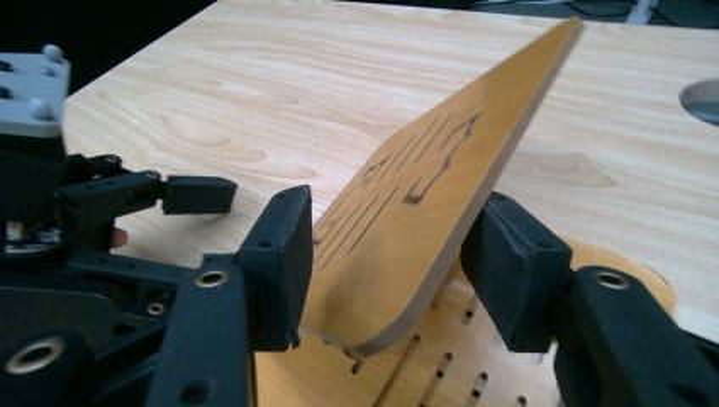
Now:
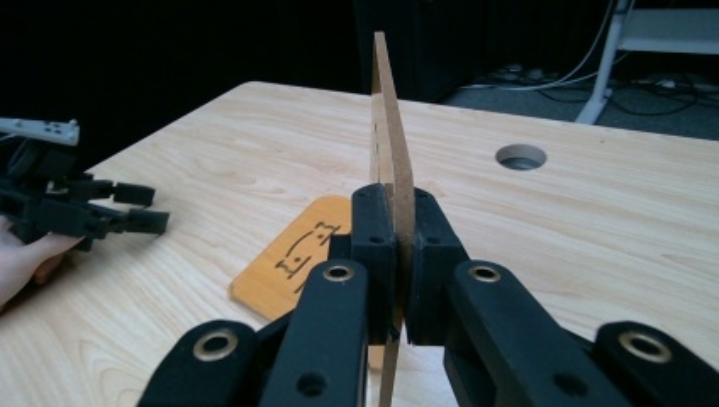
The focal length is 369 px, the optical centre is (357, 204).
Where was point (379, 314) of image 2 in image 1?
on the gripper
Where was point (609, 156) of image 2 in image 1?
out of view
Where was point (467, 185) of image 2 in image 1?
[650, 162]
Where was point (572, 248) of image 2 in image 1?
out of view
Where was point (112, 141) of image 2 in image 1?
hidden
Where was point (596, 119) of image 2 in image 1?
hidden
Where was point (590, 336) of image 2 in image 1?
out of view
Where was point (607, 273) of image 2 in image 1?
out of view
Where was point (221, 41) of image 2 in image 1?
out of view
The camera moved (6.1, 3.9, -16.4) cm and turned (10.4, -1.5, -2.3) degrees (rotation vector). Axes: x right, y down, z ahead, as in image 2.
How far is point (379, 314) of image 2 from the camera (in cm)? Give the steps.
In image 1: it moves with the camera, so can't triangulate
Depth by eye ≈ 8.3 cm
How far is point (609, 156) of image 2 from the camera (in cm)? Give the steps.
In image 1: out of view, so can't triangulate
Depth by eye ≈ 36.0 cm
